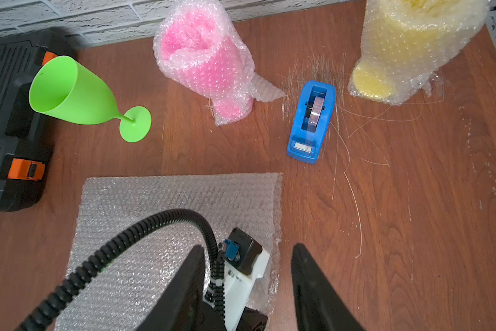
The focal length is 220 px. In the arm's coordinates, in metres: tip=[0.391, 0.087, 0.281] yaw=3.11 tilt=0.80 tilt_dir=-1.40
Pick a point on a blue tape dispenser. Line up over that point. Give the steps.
Blue tape dispenser: pixel (310, 122)
Spot straight below the gripper: (284, 223)
Error right in the image ~ 0.048 m
Error up in the image ~ 0.141 m
Image right, in the arm's axes = (cos(yaw), sin(yaw)) = (cos(3.11), sin(3.11)) = (-1.000, 0.032)
Image up, in the arm's axes = (-sin(yaw), cos(yaw)) = (-0.032, -1.000)
Move = error right * image right + error up * image up = 0.048 * (-1.000, 0.032) + 0.141 * (-0.032, -1.000) = (-0.053, -0.139) m
Goal = tip + move = (0.391, 0.087) + (-0.053, -0.139) = (0.338, -0.052) m
Length of the move = sqrt((-0.053)**2 + (-0.139)**2) = 0.149 m
Lined up before the move (within 0.02 m)? 0.149 >= 0.02, so no
